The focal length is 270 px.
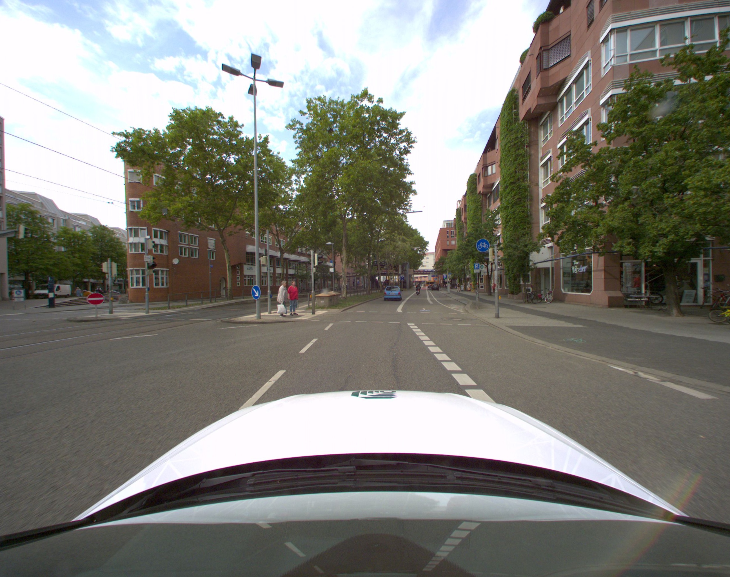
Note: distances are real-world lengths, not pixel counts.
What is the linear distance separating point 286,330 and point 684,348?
1040 centimetres

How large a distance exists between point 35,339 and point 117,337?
2.53m

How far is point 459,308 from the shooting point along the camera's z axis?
17.8 meters

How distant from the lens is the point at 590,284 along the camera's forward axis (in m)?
18.6

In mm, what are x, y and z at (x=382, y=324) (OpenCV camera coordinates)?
(472, 1437, 10455)

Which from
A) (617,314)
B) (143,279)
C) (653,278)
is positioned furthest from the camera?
(143,279)

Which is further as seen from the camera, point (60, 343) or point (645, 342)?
point (60, 343)

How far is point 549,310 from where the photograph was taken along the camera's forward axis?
15.1 meters

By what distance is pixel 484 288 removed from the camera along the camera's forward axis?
43.4m

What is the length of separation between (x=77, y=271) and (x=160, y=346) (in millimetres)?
64972

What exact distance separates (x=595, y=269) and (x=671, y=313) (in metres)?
4.68

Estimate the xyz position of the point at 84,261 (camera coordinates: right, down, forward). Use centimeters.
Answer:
(-5023, -443, 4799)

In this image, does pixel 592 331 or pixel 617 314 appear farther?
pixel 617 314

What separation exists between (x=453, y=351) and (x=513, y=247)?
17999 mm

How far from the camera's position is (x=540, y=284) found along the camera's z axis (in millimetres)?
23429

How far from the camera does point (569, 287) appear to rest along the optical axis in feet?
66.5

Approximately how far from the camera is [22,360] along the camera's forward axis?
5828 mm

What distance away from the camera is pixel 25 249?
1449 inches

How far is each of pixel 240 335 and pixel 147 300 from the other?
110ft

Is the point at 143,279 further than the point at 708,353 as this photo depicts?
Yes

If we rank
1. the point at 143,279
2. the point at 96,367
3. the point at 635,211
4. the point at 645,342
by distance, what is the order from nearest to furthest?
1. the point at 96,367
2. the point at 645,342
3. the point at 635,211
4. the point at 143,279

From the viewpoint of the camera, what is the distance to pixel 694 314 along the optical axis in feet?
40.3

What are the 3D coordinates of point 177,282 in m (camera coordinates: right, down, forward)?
(-25.70, -0.57, 36.47)
